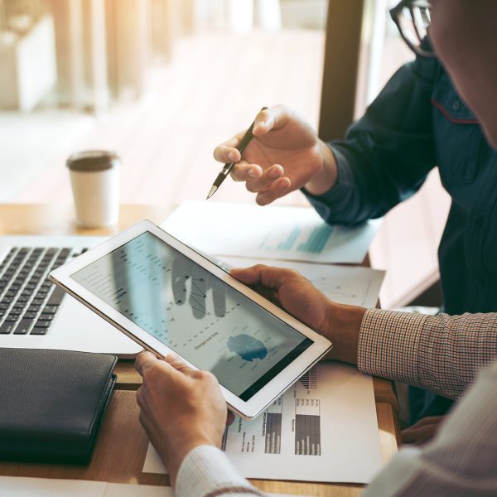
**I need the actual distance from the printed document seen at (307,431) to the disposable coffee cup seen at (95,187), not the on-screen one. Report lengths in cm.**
49.6 centimeters

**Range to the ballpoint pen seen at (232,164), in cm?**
121.5 centimeters

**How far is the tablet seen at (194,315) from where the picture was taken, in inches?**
40.7 inches

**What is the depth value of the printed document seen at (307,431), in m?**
0.978 meters

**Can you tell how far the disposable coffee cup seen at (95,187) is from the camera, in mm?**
1325 millimeters

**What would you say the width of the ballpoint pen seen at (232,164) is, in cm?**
1.0 centimeters

